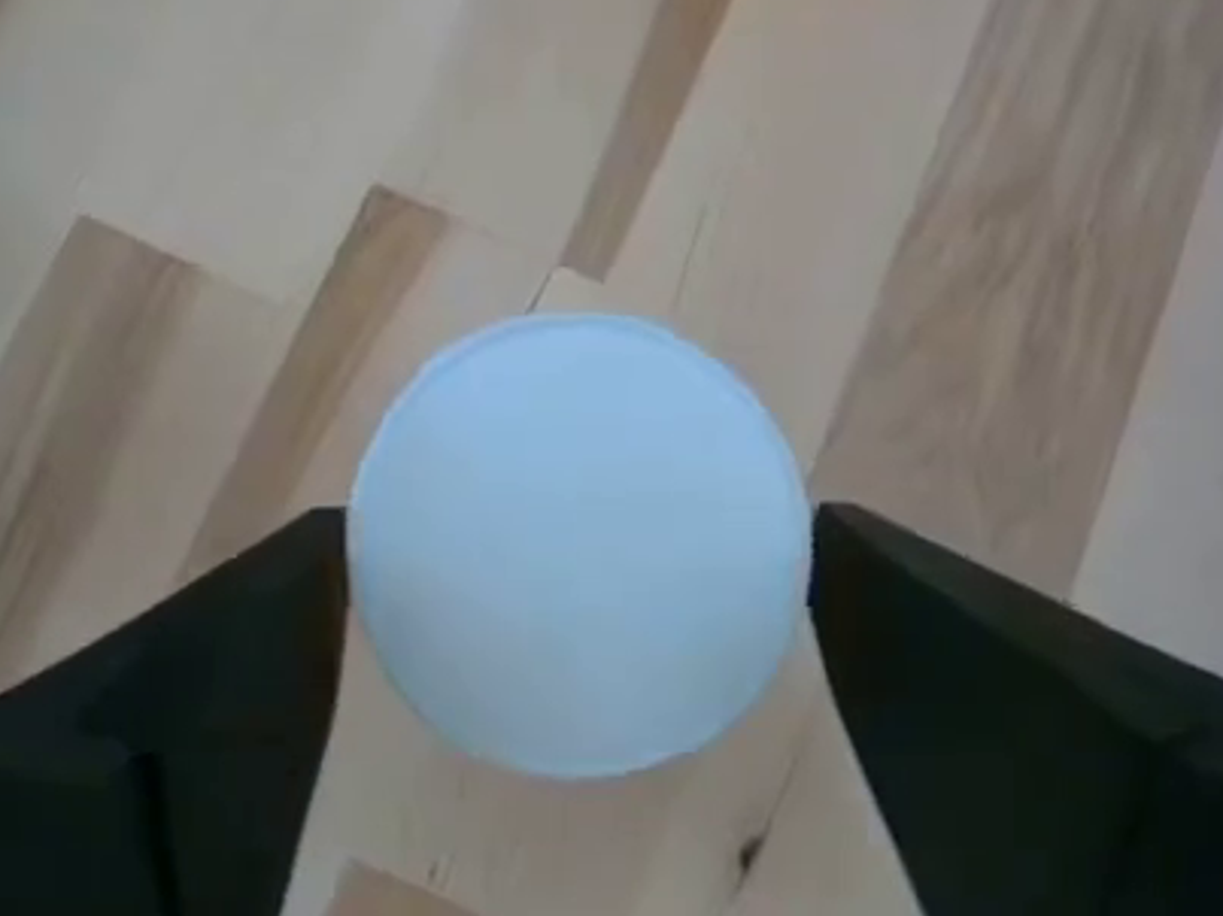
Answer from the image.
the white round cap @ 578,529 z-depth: 9cm
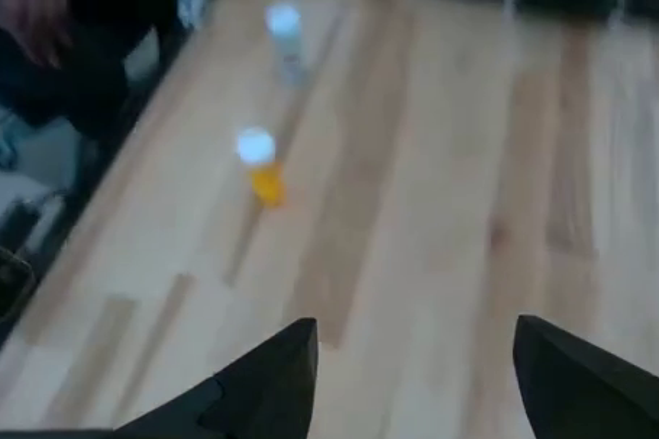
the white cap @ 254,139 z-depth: 33cm
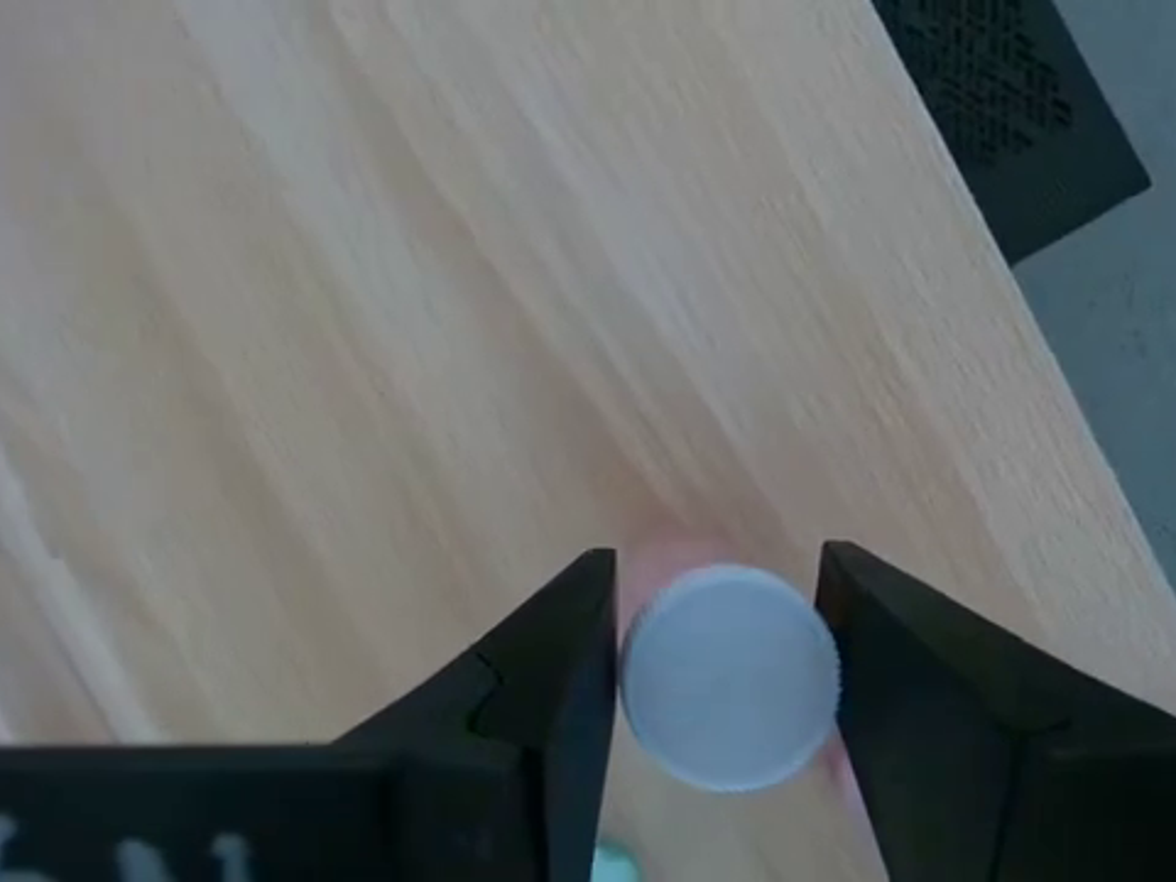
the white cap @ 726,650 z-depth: 9cm
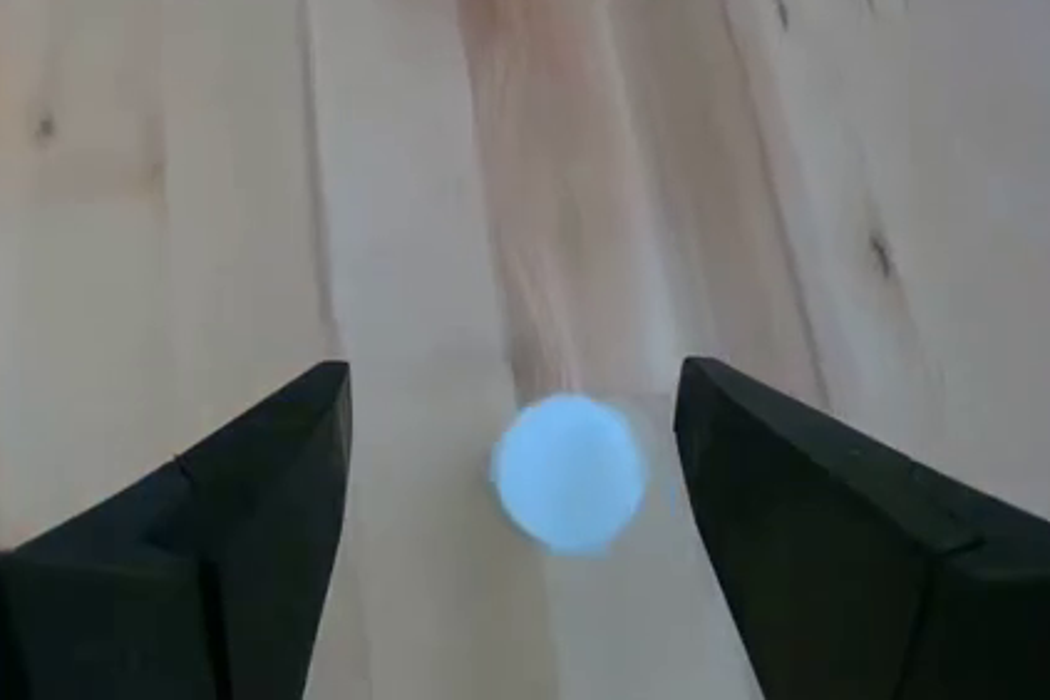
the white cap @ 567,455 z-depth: 14cm
